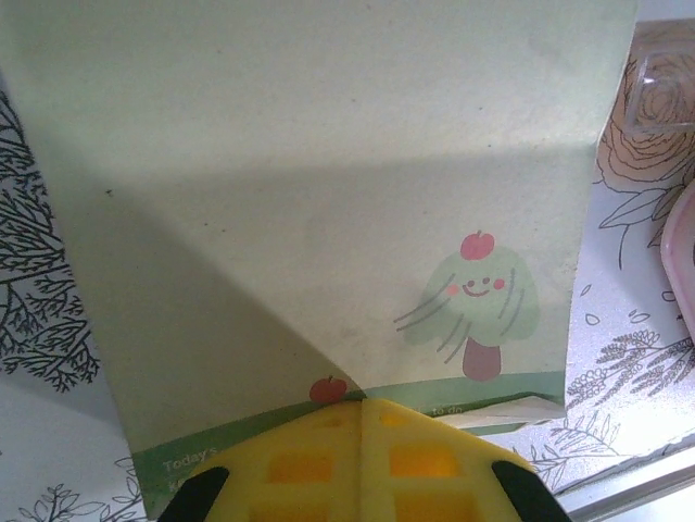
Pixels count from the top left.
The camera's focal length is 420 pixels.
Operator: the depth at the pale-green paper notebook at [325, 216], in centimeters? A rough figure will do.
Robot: 8 centimeters.
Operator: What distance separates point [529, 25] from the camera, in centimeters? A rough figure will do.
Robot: 8 centimeters.
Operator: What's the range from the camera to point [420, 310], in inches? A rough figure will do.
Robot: 4 inches.
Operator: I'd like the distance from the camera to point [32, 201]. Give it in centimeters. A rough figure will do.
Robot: 8 centimeters.
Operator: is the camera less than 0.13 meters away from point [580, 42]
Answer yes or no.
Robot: Yes.
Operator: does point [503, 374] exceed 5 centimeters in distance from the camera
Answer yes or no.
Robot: Yes.
